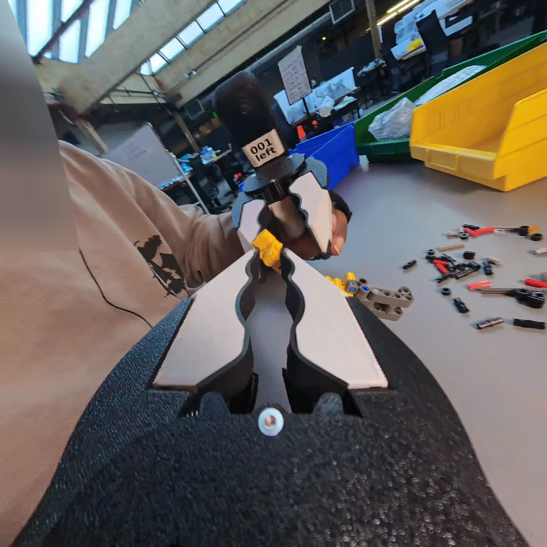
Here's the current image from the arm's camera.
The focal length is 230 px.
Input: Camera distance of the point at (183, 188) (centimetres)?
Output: 339.8
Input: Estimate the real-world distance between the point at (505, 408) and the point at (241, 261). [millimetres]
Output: 181
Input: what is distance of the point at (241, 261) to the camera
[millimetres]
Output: 119
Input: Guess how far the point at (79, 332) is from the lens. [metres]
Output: 0.210
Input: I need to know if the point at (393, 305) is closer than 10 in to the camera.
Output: yep
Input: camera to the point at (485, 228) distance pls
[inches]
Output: 9.8
